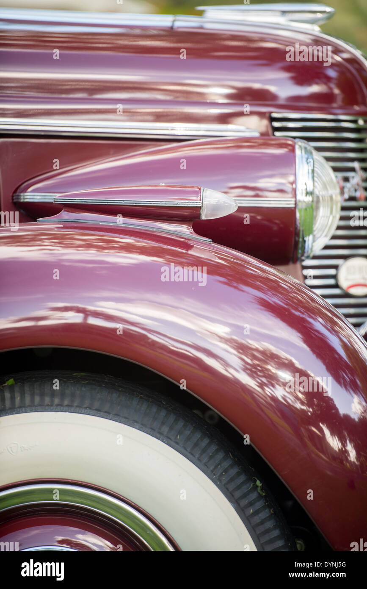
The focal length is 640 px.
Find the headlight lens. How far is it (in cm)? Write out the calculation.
Pixel: (315, 199)
Endpoints: (307, 143), (315, 251)
Span in the image = √((315 - 307)² + (251 - 143)²) = 108 px
Physical span ≈ 17.3 cm
Depth = focal length · physical span / span in the image = 640 · 17.3 / 108 = 102.5 cm
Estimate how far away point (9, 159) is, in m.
1.06
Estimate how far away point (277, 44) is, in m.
1.14
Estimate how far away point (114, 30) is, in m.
1.12
